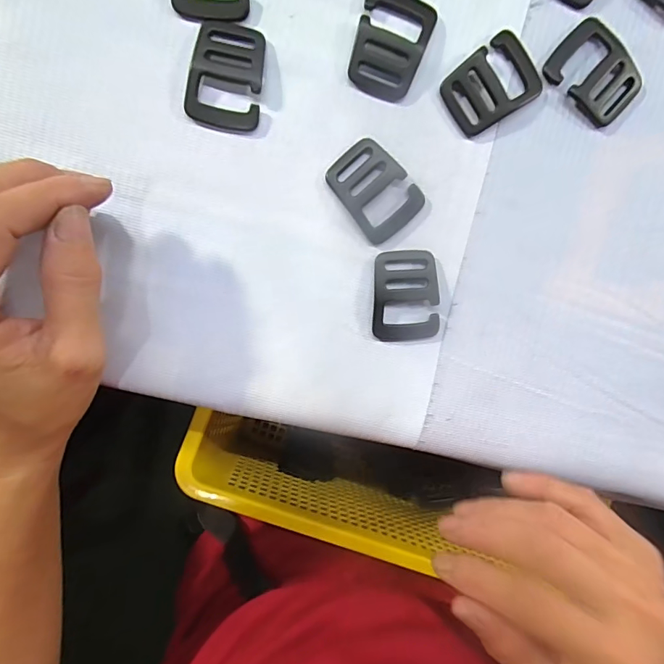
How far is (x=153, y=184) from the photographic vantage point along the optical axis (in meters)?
0.202

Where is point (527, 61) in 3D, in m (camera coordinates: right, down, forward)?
(0.090, -0.124, 0.200)

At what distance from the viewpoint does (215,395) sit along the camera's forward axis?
0.710 feet

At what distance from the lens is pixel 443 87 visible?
0.200 metres

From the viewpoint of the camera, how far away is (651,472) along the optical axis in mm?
239

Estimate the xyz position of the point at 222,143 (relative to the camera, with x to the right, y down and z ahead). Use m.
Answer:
(-0.050, -0.087, 0.200)

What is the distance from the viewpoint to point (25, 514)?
0.198 metres

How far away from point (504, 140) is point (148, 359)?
0.201m

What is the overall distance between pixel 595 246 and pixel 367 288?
0.384 feet

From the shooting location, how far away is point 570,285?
0.221 metres

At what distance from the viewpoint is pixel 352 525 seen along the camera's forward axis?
31.3cm

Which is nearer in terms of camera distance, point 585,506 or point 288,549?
point 585,506

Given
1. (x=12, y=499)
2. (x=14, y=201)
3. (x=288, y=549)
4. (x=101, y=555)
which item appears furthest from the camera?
(x=101, y=555)

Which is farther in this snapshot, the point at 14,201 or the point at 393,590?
the point at 393,590

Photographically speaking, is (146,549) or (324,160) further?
(146,549)

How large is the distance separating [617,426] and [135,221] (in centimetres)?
26.5

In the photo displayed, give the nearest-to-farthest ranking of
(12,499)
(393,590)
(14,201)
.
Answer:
(14,201)
(12,499)
(393,590)

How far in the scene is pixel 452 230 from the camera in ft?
0.699

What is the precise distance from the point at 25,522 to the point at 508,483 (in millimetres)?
233

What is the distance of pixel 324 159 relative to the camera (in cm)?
20.4

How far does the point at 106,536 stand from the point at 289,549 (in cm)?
32.0

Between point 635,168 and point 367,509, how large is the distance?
28.2 centimetres

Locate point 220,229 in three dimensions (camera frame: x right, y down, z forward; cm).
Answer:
(-5.3, -4.9, 20.6)
